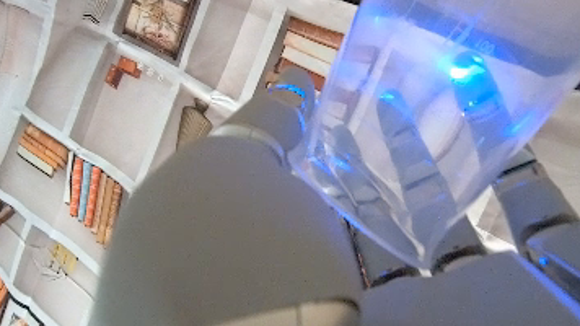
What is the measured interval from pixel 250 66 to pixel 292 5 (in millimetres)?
101

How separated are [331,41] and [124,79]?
398 millimetres

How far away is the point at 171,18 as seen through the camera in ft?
2.131

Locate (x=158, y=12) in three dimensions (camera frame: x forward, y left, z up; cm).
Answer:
(66.0, 22.9, 24.1)

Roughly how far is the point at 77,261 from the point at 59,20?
455 mm

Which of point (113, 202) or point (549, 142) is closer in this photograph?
point (549, 142)

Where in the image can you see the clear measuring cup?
[496,31]

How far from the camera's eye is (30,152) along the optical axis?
2.431 ft

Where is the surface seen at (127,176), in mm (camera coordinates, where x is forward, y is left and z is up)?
(661, 291, -25)

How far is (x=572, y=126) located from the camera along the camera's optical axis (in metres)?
0.399

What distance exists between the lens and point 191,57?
622mm

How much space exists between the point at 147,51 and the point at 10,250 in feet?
1.531

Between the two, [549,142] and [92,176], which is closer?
[549,142]

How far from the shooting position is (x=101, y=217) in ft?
2.212

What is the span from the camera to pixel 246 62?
56.4cm

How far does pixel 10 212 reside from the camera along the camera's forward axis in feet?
2.459

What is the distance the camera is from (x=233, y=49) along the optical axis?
0.575 m
